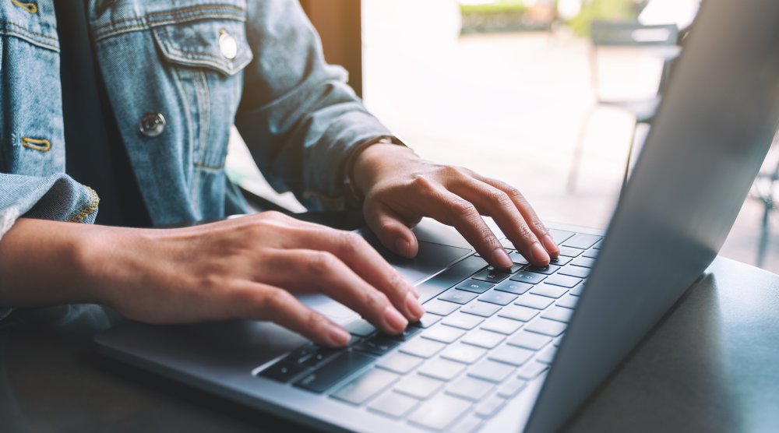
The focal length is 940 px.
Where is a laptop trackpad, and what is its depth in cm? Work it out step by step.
Position in the image: (405, 266)
Opposite edges: (313, 308), (469, 249)
Apparent size = √((469 − 313)² + (308 − 249)²) = 167 px
True size ≈ 10.5 cm
Depth = focal length × true size / apparent size = 940 × 10.5 / 167 = 59.1 cm
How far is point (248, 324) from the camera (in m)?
0.503
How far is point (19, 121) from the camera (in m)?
0.684
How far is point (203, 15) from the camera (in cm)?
78.3
